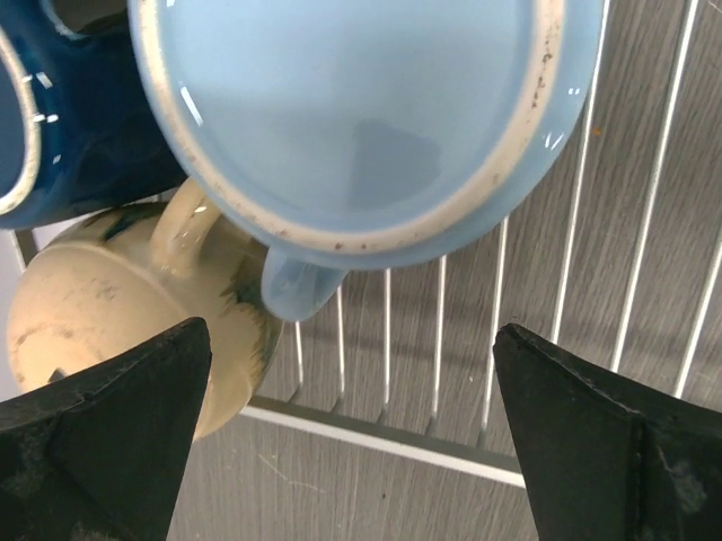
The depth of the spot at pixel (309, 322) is eleven inches.
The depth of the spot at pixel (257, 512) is fifteen inches.
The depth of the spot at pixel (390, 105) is four inches.
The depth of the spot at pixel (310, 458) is thirteen inches.
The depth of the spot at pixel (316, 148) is four inches.
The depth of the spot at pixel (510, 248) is nine inches.
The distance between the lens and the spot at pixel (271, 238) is five inches.
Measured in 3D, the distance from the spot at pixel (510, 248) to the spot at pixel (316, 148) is six inches.
